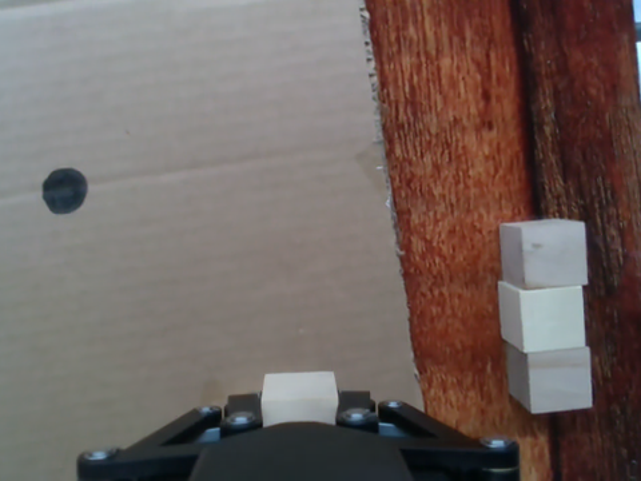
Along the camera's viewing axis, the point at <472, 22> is 11.9 inches out.
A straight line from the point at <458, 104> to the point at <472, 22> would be 1.6 inches long.
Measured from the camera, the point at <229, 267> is 11.8 inches away.
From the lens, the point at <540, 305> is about 11.3 inches away.
